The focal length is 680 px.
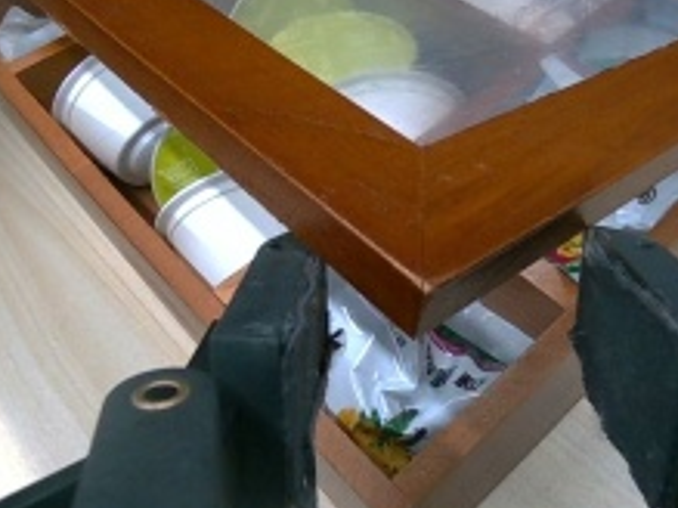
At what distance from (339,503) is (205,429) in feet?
0.36

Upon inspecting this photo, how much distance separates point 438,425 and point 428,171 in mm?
82

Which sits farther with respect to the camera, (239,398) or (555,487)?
(555,487)

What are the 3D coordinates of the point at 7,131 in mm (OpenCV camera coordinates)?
(-137, -51, 289)

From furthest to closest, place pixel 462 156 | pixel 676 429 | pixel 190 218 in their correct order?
pixel 190 218 > pixel 462 156 > pixel 676 429

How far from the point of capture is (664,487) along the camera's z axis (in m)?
0.07

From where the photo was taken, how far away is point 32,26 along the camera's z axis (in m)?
0.27

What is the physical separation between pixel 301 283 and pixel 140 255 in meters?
0.10

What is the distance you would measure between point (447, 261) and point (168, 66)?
0.06 m

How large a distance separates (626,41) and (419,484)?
0.12 meters

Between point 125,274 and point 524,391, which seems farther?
point 125,274

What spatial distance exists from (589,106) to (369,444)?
0.09 metres

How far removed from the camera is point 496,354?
0.17 metres

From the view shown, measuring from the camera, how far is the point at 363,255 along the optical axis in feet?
0.27

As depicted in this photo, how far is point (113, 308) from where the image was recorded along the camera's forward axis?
0.23 metres

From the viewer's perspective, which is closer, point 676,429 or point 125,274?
point 676,429

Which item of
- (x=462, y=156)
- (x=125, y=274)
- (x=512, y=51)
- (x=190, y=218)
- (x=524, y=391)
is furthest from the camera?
(x=125, y=274)

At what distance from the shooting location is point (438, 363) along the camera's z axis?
0.538 feet

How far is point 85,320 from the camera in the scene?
0.23 metres

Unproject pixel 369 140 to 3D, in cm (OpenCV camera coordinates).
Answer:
(0.5, -1.6, 9.6)

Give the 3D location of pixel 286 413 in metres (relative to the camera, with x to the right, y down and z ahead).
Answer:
(-0.005, 0.017, 0.073)

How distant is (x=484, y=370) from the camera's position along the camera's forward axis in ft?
0.54

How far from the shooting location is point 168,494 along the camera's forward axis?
0.06 meters
